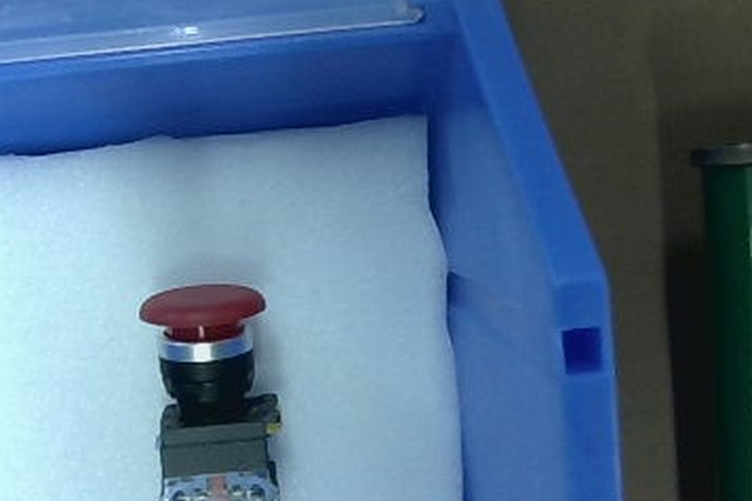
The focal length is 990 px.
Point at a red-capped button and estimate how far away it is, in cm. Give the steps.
Position in the image: (194, 310)
Edges: (140, 313), (258, 313)
Span in the image = 258 - 140 = 118 px
Physical span ≈ 3.7 cm
Distance = focal length * physical span / span in the image = 990 * 3.7 / 118 = 31.0 cm
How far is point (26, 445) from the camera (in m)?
0.328
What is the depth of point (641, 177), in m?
0.351
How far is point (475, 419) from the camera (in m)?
0.303
